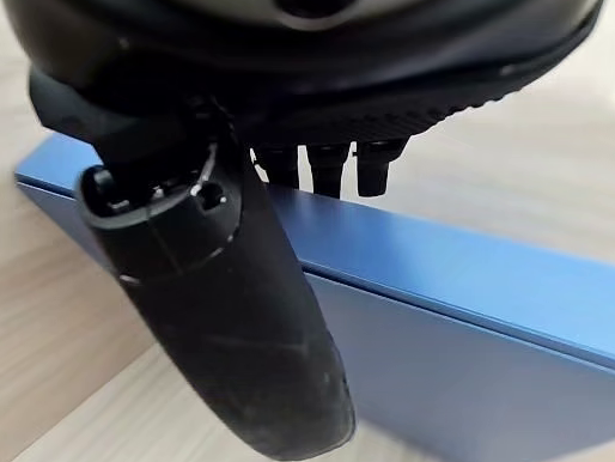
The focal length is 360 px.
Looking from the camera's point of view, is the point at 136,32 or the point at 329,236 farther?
the point at 329,236

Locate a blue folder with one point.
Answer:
(475, 350)

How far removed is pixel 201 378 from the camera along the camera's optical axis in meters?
0.07

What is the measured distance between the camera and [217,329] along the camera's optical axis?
0.207ft

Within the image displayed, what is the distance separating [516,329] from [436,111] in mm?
61

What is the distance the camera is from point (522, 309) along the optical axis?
0.312 ft

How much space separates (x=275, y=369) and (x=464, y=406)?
0.359 ft

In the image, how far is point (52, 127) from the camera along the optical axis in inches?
2.52

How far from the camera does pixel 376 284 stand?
0.10 meters

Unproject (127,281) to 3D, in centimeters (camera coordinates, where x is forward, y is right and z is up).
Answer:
(5.7, -2.9, -0.8)

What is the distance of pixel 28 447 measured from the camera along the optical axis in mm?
243

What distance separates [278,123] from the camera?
66 millimetres

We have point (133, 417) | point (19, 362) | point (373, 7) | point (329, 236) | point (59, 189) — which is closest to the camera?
point (373, 7)

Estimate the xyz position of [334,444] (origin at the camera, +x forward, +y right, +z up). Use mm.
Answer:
(97, 7, -58)

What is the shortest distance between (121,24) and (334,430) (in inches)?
3.83

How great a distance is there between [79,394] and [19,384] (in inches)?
2.22

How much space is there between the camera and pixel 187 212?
5.3cm

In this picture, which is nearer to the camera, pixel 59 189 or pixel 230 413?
pixel 230 413
